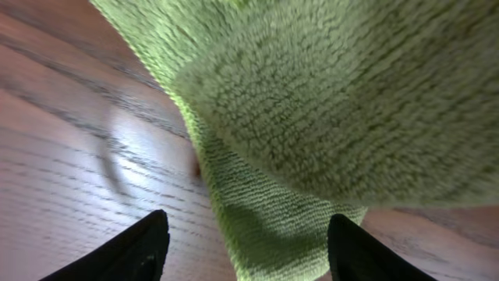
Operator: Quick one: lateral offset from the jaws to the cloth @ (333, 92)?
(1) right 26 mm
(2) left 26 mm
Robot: (1) right 26 mm
